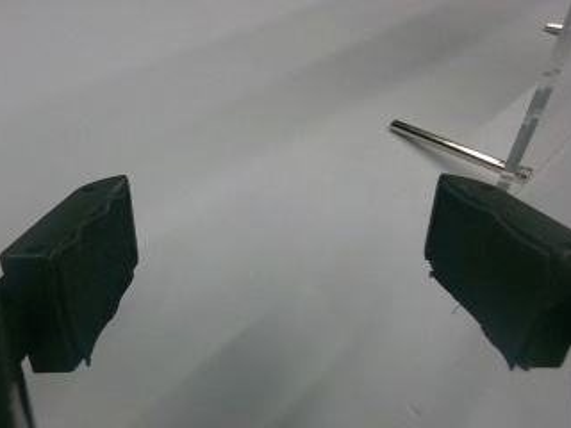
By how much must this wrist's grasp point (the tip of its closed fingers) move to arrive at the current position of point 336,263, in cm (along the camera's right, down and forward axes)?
(2.3, 2.4, 4.5)

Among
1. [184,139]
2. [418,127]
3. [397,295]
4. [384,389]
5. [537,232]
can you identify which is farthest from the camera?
[418,127]

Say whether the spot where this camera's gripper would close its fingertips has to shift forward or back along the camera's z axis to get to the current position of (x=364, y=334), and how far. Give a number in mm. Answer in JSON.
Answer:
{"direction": "forward", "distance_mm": 27}

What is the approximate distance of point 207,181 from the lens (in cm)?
17.4

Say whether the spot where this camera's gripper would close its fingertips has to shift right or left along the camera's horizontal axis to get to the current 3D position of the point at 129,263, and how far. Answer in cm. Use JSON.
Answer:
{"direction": "left", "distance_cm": 3.5}

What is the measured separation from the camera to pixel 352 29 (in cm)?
29.5

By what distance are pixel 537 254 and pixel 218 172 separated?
0.439 feet

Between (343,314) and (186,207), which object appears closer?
(343,314)

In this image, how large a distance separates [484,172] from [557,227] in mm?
134

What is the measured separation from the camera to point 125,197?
8.9cm

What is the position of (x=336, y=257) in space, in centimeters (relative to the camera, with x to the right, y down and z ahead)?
(2.0, 1.7, 15.5)

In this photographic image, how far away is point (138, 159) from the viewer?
0.178 m

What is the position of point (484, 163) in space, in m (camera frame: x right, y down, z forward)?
(0.100, -0.026, 0.203)

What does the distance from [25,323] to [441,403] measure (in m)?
0.117

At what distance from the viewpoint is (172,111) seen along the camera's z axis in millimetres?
205

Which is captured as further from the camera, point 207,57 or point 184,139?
point 207,57

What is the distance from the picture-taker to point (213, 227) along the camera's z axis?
157mm

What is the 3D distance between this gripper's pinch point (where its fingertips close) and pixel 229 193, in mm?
67

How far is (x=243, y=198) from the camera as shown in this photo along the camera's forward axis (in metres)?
0.169

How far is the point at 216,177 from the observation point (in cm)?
17.6

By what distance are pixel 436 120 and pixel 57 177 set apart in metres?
0.199

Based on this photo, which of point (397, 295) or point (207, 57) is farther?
point (207, 57)

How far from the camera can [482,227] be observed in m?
0.084

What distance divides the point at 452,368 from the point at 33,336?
122 mm

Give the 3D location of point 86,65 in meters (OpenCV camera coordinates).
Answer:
(-0.122, -0.091, 0.228)

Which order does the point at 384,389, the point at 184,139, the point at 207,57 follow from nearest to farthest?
the point at 384,389, the point at 184,139, the point at 207,57

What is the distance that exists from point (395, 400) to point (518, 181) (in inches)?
5.23
